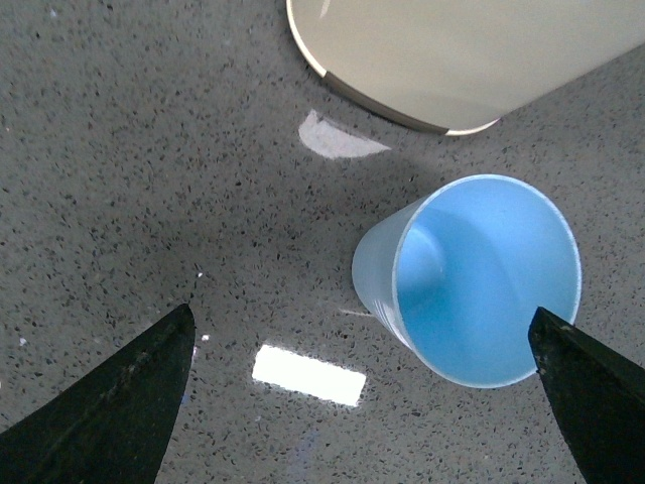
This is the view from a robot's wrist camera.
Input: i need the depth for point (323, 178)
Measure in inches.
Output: 8.6 in.
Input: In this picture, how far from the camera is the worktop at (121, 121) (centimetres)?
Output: 19.5 cm.
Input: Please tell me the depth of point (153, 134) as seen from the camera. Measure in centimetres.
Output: 19.8 cm.
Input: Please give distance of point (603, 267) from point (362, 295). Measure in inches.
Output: 6.9 in.
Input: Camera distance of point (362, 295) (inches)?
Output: 7.9 in.
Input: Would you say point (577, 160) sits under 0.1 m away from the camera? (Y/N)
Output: N.
